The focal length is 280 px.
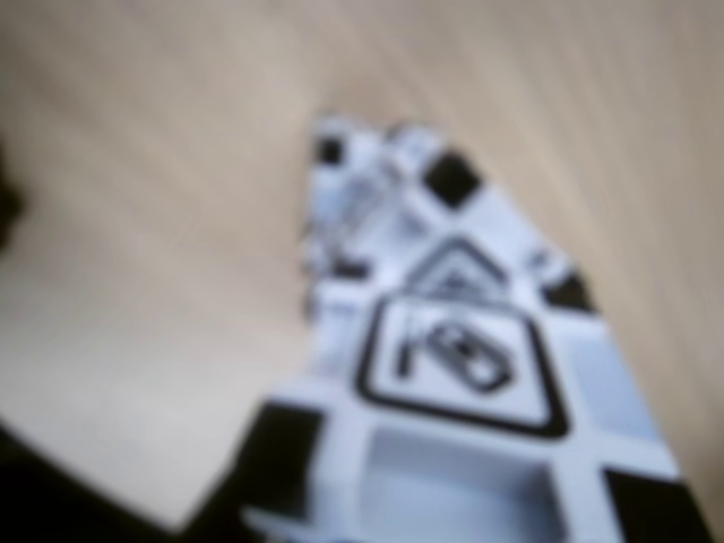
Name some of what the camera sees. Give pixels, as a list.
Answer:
- held cube [453,368]

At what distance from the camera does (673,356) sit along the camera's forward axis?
18.9cm

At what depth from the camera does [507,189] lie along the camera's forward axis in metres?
0.153
